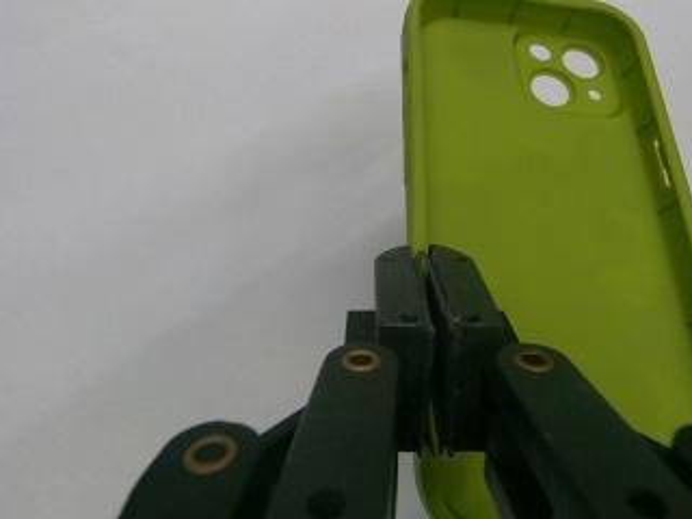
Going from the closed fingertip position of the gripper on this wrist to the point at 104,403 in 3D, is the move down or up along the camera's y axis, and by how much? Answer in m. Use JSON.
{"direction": "down", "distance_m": 0.043}

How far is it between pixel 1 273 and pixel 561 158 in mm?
213

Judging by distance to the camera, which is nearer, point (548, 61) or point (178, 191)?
point (548, 61)

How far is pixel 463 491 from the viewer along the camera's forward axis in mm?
88

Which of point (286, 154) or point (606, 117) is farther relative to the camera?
point (286, 154)

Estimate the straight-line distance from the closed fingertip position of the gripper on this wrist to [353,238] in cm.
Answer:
9.1

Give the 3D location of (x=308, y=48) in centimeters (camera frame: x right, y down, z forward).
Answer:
(-2.1, -11.8, 26.4)

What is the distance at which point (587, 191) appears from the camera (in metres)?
0.114

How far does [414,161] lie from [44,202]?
0.611 ft

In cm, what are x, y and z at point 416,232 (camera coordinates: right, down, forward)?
(1.5, -0.6, 9.7)

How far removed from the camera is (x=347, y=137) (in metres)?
0.231

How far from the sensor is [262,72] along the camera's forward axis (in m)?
0.255

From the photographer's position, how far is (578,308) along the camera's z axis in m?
0.100

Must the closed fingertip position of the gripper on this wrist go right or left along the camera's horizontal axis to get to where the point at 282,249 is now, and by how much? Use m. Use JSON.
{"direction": "left", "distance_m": 0.043}

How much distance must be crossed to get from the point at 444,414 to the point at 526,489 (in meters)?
0.017

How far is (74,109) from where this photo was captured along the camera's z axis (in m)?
0.243

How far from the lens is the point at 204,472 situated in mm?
54

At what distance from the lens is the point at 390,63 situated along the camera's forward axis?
0.257 metres

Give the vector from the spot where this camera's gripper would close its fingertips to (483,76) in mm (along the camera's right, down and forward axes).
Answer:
(23, -59, 18)

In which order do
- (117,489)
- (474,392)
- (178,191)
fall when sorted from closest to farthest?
(474,392), (117,489), (178,191)

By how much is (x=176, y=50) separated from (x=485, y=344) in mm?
260

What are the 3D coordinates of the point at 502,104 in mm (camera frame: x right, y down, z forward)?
(43, -42, 126)

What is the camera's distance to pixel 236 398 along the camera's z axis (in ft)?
0.556

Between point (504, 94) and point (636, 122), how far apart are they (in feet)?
0.123

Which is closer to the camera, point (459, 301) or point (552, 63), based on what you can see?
point (459, 301)

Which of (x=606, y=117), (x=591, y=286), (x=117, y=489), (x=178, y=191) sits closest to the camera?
(x=591, y=286)

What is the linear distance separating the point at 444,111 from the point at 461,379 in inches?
3.11
